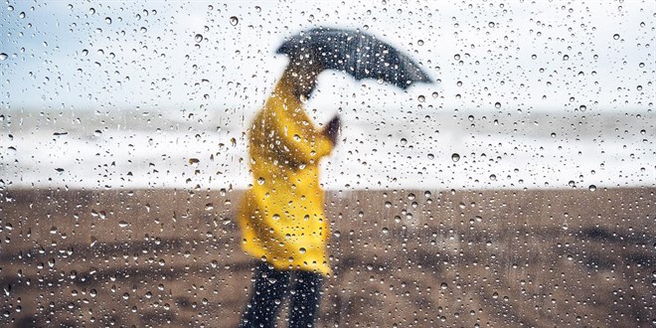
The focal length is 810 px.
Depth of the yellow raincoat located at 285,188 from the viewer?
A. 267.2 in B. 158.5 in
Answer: B
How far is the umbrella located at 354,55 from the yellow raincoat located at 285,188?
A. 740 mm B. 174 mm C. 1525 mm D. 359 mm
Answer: A
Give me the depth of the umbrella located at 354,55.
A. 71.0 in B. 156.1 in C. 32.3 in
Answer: B
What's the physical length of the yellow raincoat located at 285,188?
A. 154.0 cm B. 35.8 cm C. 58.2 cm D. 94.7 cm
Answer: D
